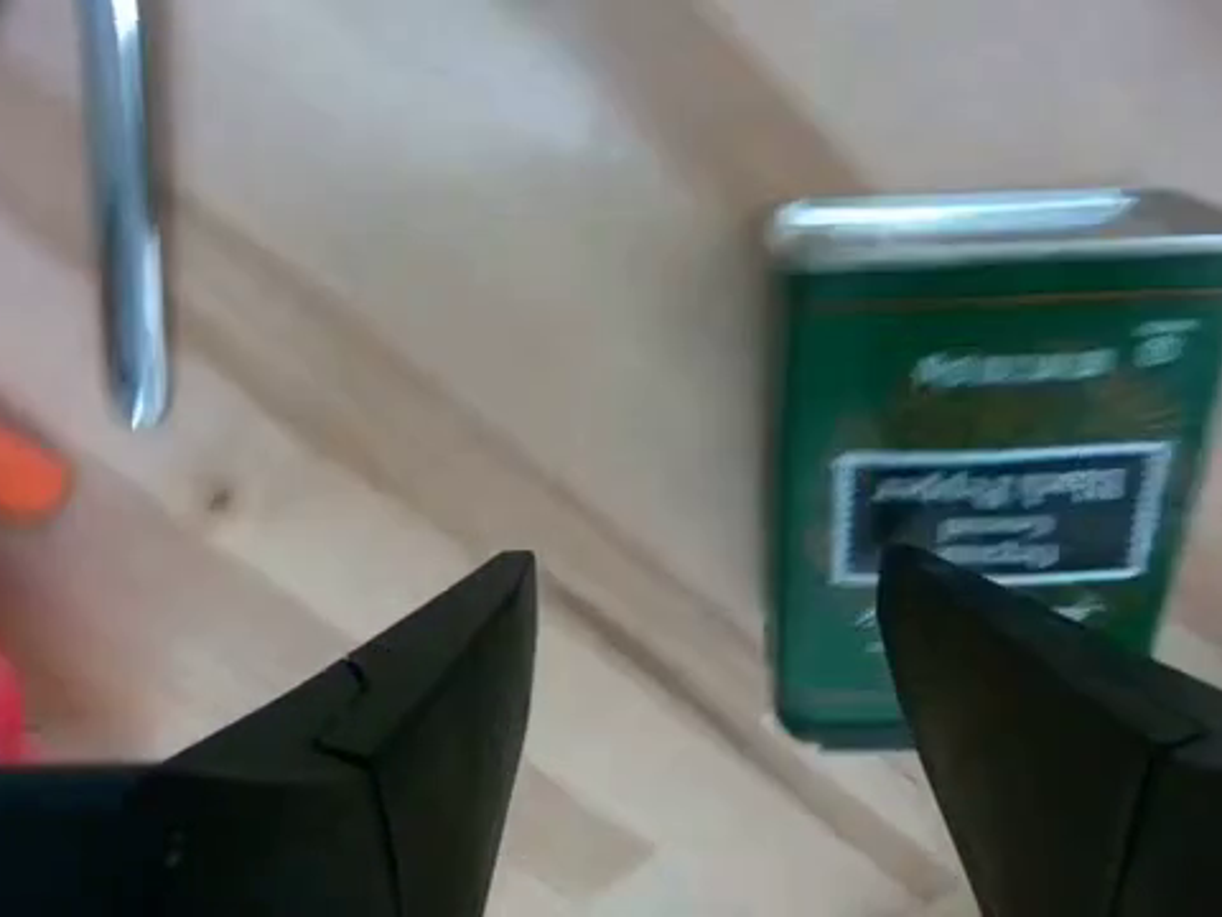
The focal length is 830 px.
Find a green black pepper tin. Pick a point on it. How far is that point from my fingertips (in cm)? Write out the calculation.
Where the fingertips would meet: pixel (727, 594), depth ≈ 10.9 cm
Green black pepper tin: pixel (1017, 317), depth ≈ 10.0 cm
Ahead = object depth − fingertip depth = 10.0 − 10.9 = -0.9 cm
Right of the fingertips ≈ 3.4 cm
Down from the fingertips ≈ -3.5 cm
Straight-line distance = √(ahead² + right² + down²) = √((-0.9)² + 3.4² + (-3.5)²) = 5.0 cm
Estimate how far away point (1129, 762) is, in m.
0.061
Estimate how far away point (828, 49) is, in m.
0.117
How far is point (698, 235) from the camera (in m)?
0.130
